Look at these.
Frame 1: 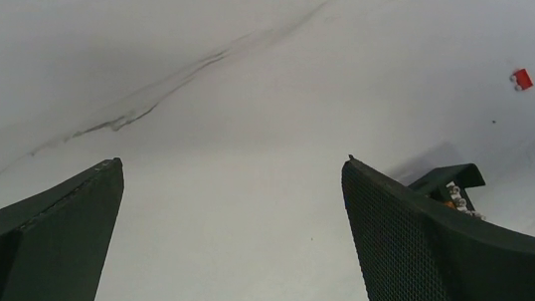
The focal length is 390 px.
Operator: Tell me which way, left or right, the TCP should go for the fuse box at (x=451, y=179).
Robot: right
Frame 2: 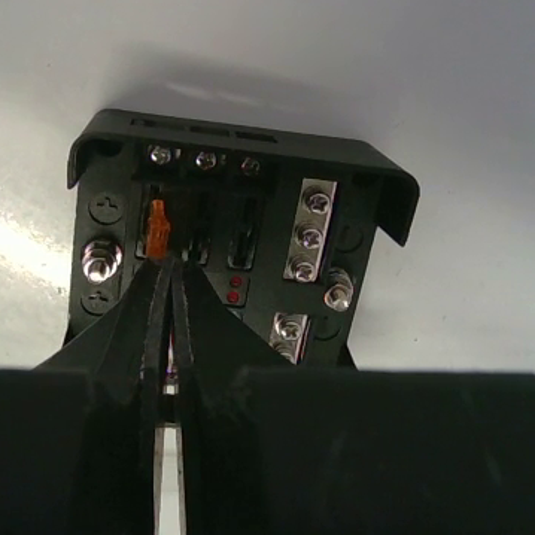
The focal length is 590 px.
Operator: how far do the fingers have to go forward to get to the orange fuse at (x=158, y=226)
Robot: about 1.4 cm
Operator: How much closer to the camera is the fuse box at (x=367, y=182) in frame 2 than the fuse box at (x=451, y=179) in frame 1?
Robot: 12.4 cm
